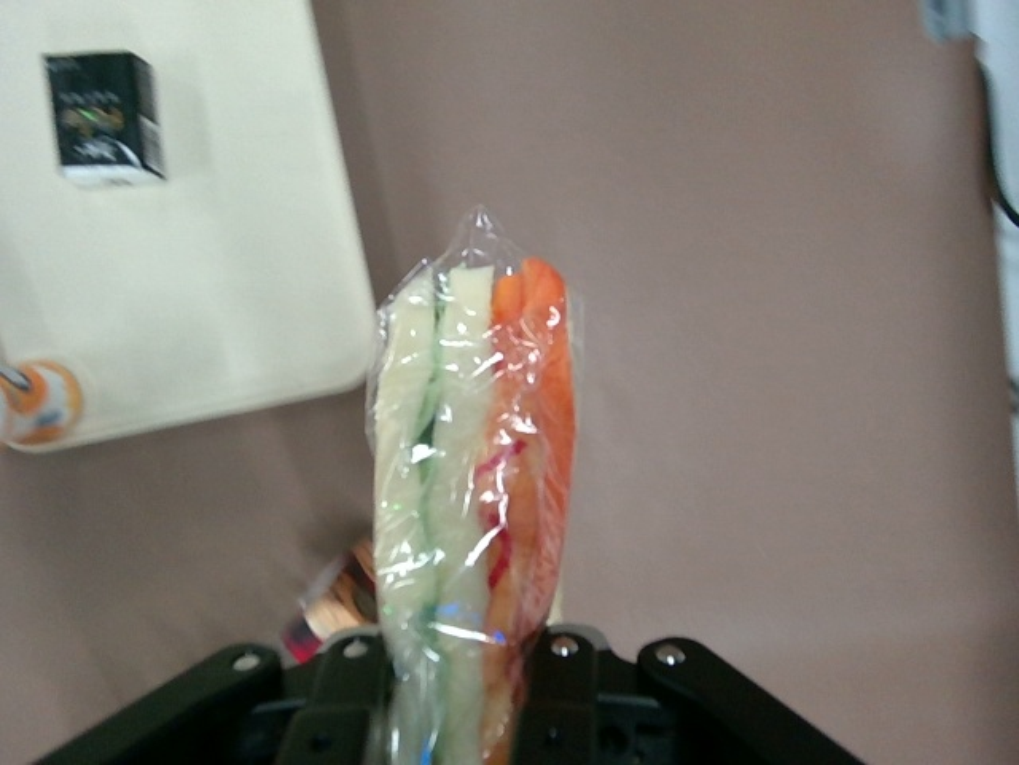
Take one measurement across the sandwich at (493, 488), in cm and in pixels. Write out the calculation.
Actual size ≈ 4.0 cm
Opposite edges: (374, 484), (568, 491)
Size in pixels = √((568 − 374)² + (491 − 484)²) = 194 px
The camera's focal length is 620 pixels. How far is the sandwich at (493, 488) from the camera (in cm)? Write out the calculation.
Distance = focal length × actual size / size in pixels = 620 × 4.0 / 194 = 12.8 cm
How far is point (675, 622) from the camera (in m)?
0.45
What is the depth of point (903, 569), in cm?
45.4
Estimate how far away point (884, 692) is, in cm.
46.2
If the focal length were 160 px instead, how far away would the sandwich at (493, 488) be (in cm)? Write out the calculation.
Distance = focal length × actual size / size in pixels = 160 × 4.0 / 194 = 3.3 cm
